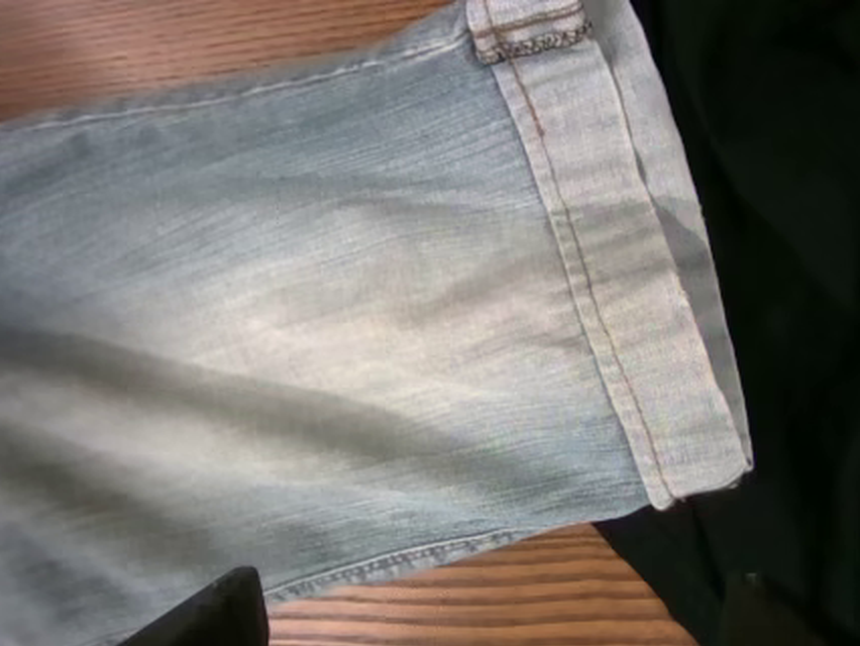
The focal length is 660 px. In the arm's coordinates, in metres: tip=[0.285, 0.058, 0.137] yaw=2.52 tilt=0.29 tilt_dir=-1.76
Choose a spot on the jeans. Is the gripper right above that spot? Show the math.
Jeans: pixel (297, 321)
Going straight down, the gripper lands at: (557, 405)
Error right in the image ≈ -0.102 m
Error up in the image ≈ 0.023 m
Image right, in the arm's axes = (cos(yaw), sin(yaw)) = (cos(2.52), sin(2.52)) = (-0.813, 0.582)
Image up, in the arm's axes = (-sin(yaw), cos(yaw)) = (-0.582, -0.813)
Move = error right × image right + error up × image up = -0.102 × (-0.813, 0.582) + 0.023 × (-0.582, -0.813) = (0.070, -0.078) m
Target = tip + move = (0.285, 0.058) + (0.070, -0.078) = (0.355, -0.020) m
Length of the move = √(0.070² + (-0.078)²) = 0.105 m
Lined up (within 0.02 m)? 0.105 ≥ 0.02, so no
